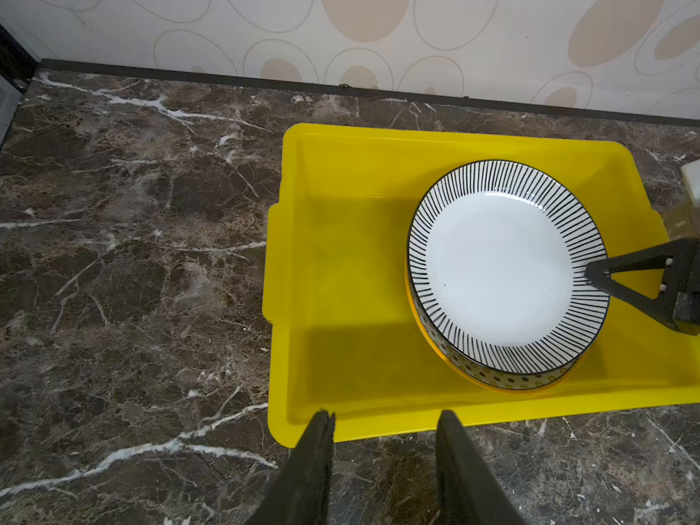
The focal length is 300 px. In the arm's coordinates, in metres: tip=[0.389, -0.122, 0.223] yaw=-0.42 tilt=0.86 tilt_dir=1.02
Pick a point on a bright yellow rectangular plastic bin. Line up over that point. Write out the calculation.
Bright yellow rectangular plastic bin: pixel (356, 363)
Spot straight below the gripper: (355, 411)
Gap right in the picture: about 0.007 m
Gap up in the picture: about 0.036 m
Picture right, in the arm's axes = (cos(yaw), sin(yaw)) = (cos(-0.42), sin(-0.42)) = (0.913, -0.408)
Picture up, in the arm's axes = (-sin(yaw), cos(yaw)) = (0.408, 0.913)
Move = gap right * picture right + gap up * picture up = 0.007 * (0.913, -0.408) + 0.036 * (0.408, 0.913) = (0.021, 0.030) m
New position = tip + move = (0.389, -0.122) + (0.021, 0.030) = (0.410, -0.092) m
Length of the move = sqrt(0.021^2 + 0.030^2) = 0.037 m
Already lined up (within 0.02 m)? 0.037 >= 0.02, so no
